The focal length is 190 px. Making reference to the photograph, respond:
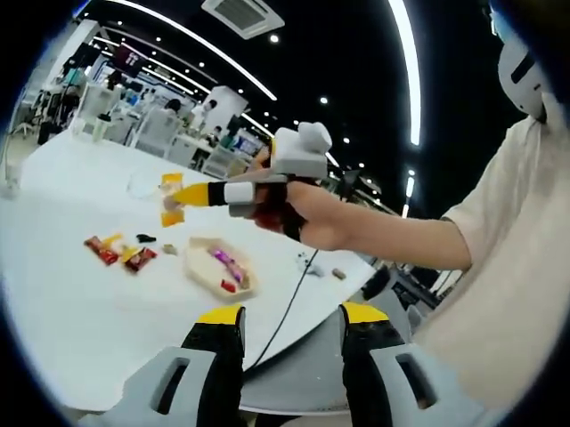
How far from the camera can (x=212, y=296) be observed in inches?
13.93

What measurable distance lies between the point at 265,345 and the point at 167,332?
0.191 m

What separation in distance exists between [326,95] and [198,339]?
13.252ft

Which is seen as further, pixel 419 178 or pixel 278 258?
pixel 419 178

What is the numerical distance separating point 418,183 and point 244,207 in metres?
4.892

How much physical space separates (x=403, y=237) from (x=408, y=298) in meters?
3.161

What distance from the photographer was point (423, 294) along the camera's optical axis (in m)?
2.407

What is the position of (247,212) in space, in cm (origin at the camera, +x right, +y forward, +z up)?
(-5.0, 22.4, 0.7)

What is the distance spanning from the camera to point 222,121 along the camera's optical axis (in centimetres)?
459.5

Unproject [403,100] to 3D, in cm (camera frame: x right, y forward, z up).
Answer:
(172.4, 205.0, 177.5)

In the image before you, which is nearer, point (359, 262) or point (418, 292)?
point (359, 262)

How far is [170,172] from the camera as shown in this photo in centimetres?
85.1

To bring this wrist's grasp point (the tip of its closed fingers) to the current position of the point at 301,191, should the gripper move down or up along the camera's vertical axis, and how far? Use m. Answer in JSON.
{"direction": "up", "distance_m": 0.080}

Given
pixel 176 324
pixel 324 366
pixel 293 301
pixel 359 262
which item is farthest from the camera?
pixel 359 262

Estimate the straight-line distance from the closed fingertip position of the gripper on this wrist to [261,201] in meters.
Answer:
0.113

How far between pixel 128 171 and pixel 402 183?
5315mm

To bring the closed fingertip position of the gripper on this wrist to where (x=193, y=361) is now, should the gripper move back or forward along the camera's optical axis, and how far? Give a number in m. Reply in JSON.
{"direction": "back", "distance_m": 0.076}

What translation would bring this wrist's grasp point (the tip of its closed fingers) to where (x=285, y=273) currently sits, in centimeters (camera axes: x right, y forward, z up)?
(-0.9, 52.9, -14.8)

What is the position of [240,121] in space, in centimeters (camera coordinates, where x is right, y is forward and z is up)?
(-107.4, 371.0, 213.4)

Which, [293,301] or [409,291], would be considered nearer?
[293,301]

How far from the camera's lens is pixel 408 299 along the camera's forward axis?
2441 mm

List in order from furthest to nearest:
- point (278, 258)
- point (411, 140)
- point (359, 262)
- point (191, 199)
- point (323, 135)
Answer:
1. point (411, 140)
2. point (359, 262)
3. point (278, 258)
4. point (323, 135)
5. point (191, 199)

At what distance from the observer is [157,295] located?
0.259 meters

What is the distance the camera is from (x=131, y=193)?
1.487ft

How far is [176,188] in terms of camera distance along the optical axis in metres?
0.204

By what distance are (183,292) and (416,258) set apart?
1.332 feet

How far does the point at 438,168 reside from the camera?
2.778 meters
